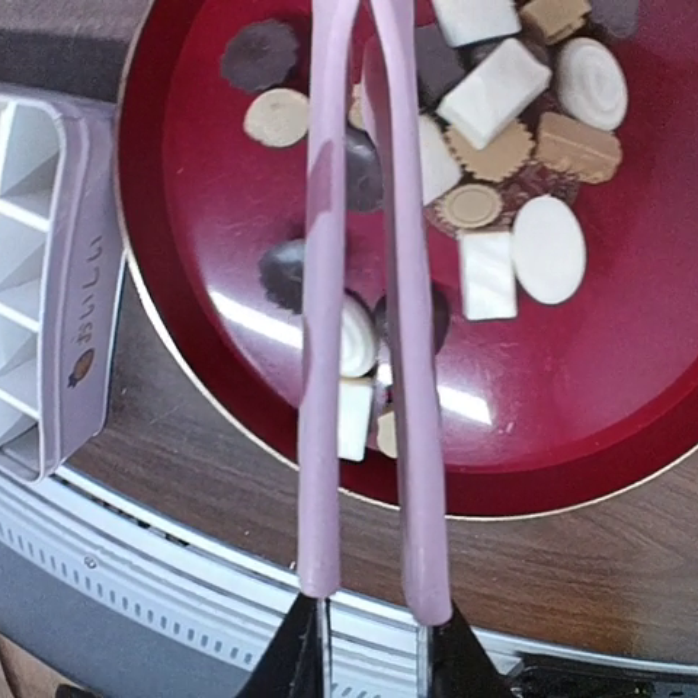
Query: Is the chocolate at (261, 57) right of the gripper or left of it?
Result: Left, I think.
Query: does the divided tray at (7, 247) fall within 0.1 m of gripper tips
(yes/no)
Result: No
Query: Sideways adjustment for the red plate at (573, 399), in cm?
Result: It's 9.2 cm to the right.
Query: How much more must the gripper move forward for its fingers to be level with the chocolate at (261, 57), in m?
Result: Roughly 0.124 m ahead of the tips.
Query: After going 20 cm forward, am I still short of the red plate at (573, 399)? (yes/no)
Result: No
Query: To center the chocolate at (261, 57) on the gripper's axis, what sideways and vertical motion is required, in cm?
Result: Go 4.1 cm to the left and 12.1 cm up.
